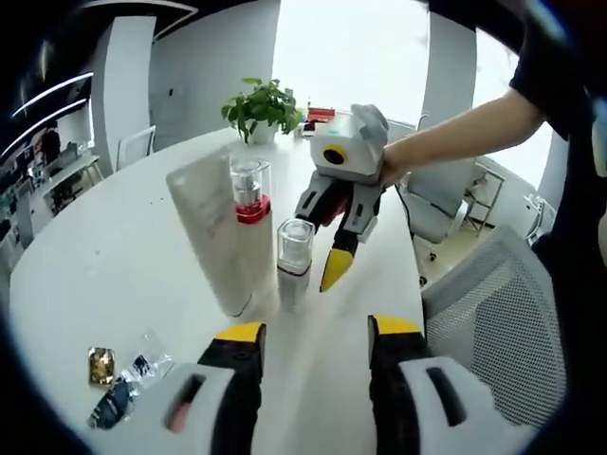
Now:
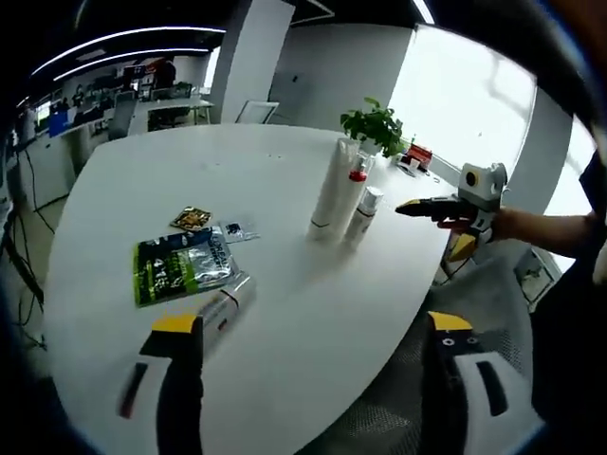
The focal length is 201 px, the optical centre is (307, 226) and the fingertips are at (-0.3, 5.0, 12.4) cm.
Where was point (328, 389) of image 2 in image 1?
out of view
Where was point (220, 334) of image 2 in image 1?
out of view
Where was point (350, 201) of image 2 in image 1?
[261, 256]
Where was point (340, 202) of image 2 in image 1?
[246, 262]
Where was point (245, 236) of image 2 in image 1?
[158, 372]
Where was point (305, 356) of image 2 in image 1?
out of view
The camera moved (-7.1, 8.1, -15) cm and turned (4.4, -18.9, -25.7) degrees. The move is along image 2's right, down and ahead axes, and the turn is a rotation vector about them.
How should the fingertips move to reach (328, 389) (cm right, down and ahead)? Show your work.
Same point in image 1: out of view, so can't triangulate
Depth by eye ≈ 16.8 cm
Right of the camera ≈ 2.4 cm
Down from the camera ≈ 18.1 cm
From the fingertips = (right, down, depth) - fingertips = (2.4, 18.1, 16.8) - (-0.3, 5.0, 12.4) = (2.7, 13.1, 4.4) cm
Between the fingers? no
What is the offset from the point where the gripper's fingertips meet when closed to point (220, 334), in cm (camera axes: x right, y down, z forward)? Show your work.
Same point in image 1: out of view, so can't triangulate
Depth by eye ≈ 19.1 cm
Right of the camera ≈ -10.0 cm
Down from the camera ≈ 12.4 cm
From the fingertips = (right, down, depth) - fingertips = (-10.0, 12.4, 19.1) - (-0.3, 5.0, 12.4) = (-9.7, 7.4, 6.7) cm
Between the fingers? no
